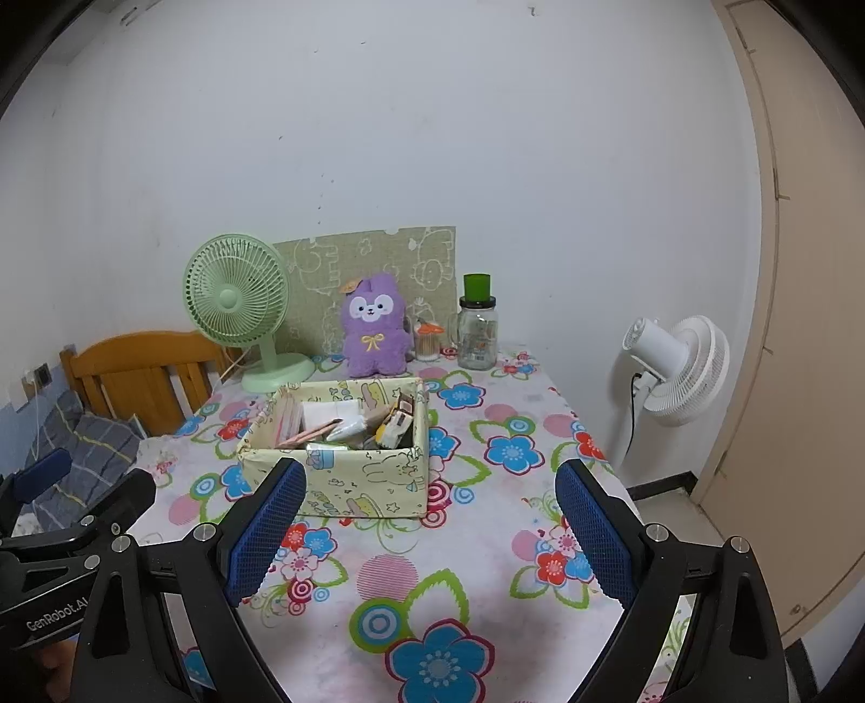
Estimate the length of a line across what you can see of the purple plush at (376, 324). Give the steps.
Actual size ~ 12.5 cm
Edge pixels: (342, 327), (402, 323)
Apparent size = sqrt((402 - 342)**2 + (327 - 323)**2) = 60 px
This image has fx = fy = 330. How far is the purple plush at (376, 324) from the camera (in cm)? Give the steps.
Depth = focal length * actual size / apparent size = 330 * 12.5 / 60 = 68.8 cm
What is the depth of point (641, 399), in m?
0.704
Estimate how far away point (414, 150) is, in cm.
61.3
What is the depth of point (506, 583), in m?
0.257
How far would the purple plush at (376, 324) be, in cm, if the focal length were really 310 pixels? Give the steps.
Depth = focal length * actual size / apparent size = 310 * 12.5 / 60 = 64.6 cm
